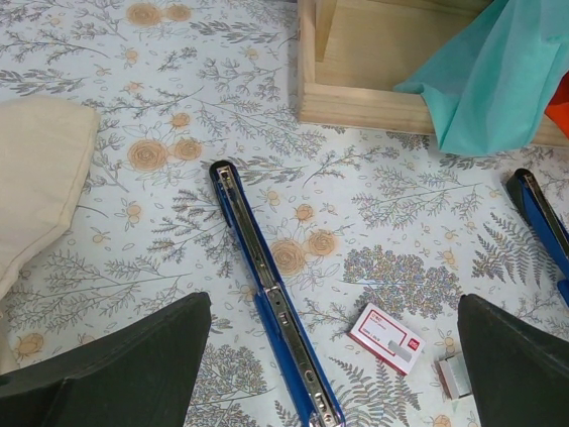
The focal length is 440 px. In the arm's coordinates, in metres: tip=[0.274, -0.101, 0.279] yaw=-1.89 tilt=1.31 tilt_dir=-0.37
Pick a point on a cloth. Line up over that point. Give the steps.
Cloth: pixel (485, 83)
Spot straight below the gripper: (278, 389)
Gap right in the picture ~ 0.186 m
Gap up in the picture ~ 0.294 m
Picture right, in the arm's axes = (cos(yaw), sin(yaw)) = (cos(-1.89), sin(-1.89)) = (-0.314, -0.949)
Picture up, in the arm's axes = (-sin(yaw), cos(yaw)) = (0.949, -0.314)
Move = gap right * picture right + gap up * picture up = 0.186 * (-0.314, -0.949) + 0.294 * (0.949, -0.314) = (0.221, -0.269) m
New position = tip + move = (0.274, -0.101) + (0.221, -0.269) = (0.495, -0.370) m
Length of the move = sqrt(0.221**2 + (-0.269)**2) = 0.348 m
Lined up before moving (within 0.02 m)? 0.348 >= 0.02, so no
